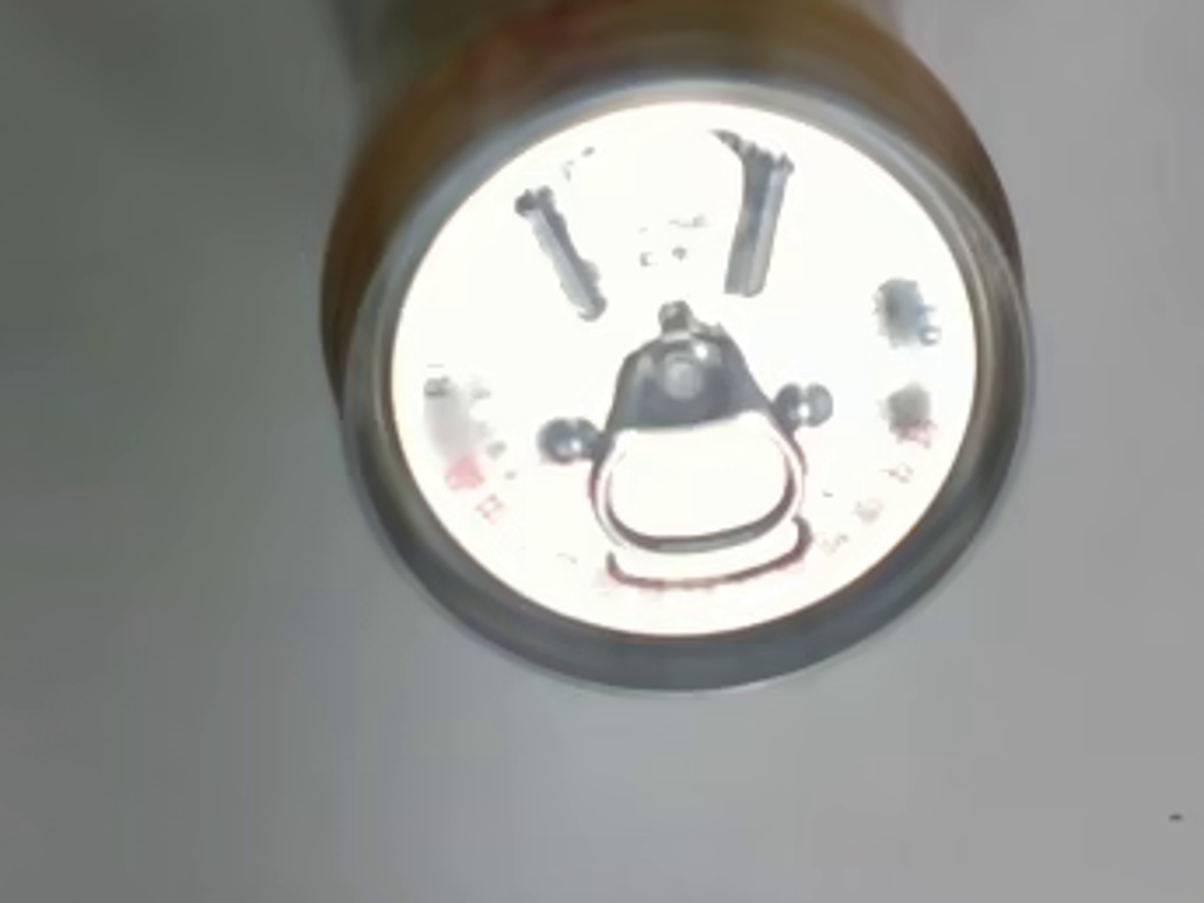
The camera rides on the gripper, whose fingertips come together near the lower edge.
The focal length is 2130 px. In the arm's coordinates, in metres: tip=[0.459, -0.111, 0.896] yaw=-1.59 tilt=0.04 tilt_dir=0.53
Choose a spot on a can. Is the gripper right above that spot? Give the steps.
Can: at (673, 397)
Spot straight below the gripper: (554, 430)
Error right in the image ≈ 0.011 m
Error up in the image ≈ 0.003 m
Image right, in the arm's axes = (cos(yaw), sin(yaw)) = (cos(-1.59), sin(-1.59)) = (-0.019, -1.000)
Image up, in the arm's axes = (-sin(yaw), cos(yaw)) = (1.000, -0.019)
Move = error right * image right + error up * image up = 0.011 * (-0.019, -1.000) + 0.003 * (1.000, -0.019) = (0.003, -0.011) m
Target = tip + move = (0.459, -0.111) + (0.003, -0.011) = (0.462, -0.122) m
Distance to move = sqrt(0.003^2 + (-0.011)^2) = 0.011 m
Lined up (within 0.02 m)? 0.011 < 0.02, so yes
